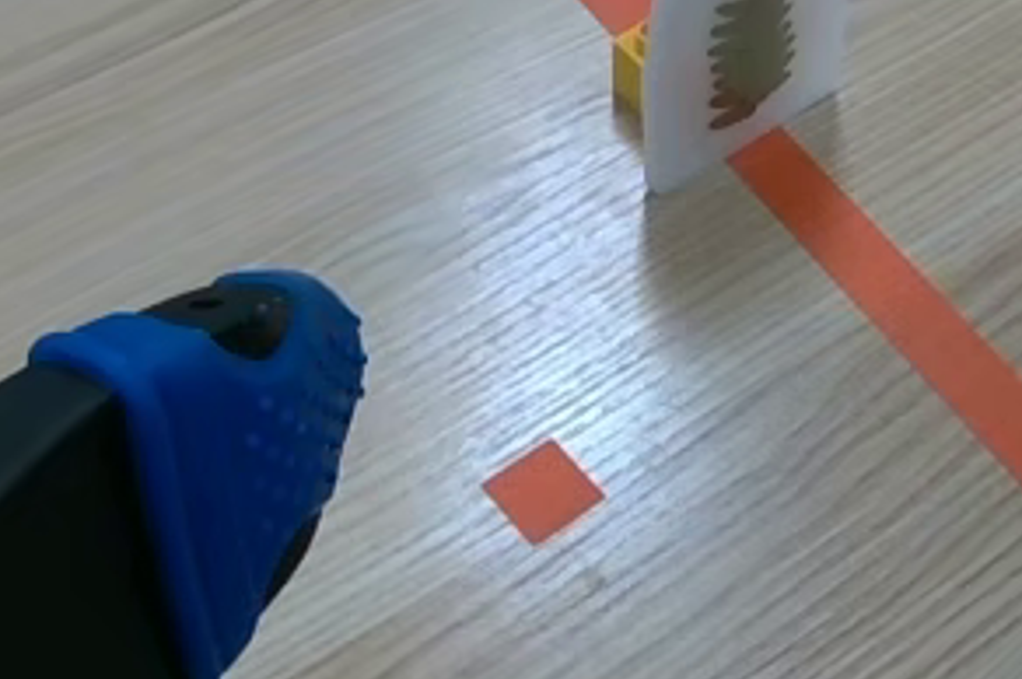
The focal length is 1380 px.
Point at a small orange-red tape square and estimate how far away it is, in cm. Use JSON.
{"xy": [540, 491], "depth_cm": 31.1}
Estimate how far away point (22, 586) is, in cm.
8.0
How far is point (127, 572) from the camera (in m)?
0.091
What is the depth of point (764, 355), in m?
0.333
